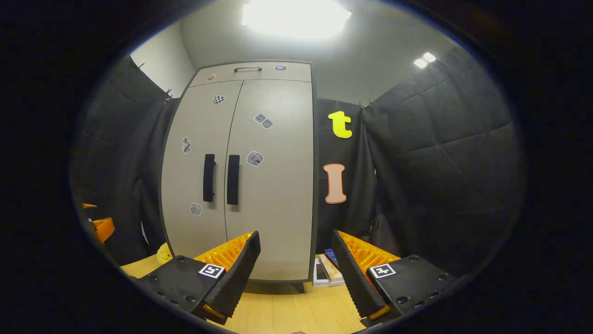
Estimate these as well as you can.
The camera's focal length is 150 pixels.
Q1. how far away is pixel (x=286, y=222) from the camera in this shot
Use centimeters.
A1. The camera is 41.8 centimeters from pixel (x=286, y=222).

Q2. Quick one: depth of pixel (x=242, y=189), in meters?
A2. Approximately 0.419 meters.

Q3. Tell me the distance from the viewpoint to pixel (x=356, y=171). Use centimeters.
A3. Approximately 106.5 centimeters.

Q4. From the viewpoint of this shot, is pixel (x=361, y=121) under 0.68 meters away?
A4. no

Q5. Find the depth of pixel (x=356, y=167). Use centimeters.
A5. It's roughly 107.2 centimeters from the lens.

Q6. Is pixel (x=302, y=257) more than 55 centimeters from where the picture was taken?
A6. no

